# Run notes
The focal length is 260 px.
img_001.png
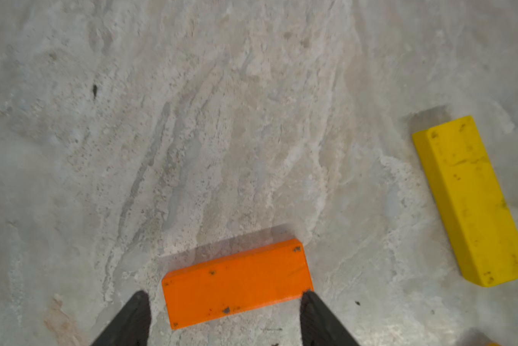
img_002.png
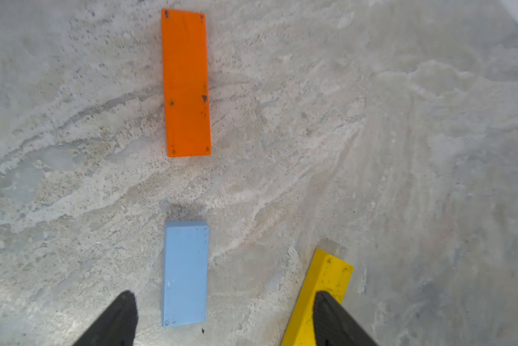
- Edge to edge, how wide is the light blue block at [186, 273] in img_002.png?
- 2.9 centimetres
